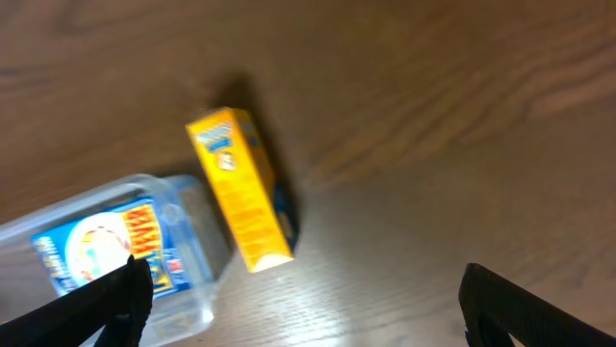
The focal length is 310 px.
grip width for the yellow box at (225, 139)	6.0 cm.
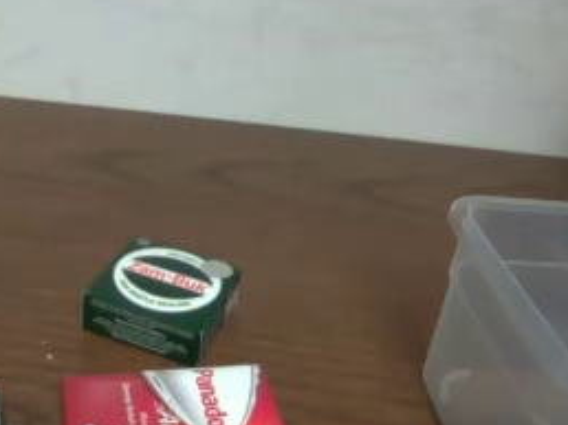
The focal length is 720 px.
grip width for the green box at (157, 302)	6.8 cm.
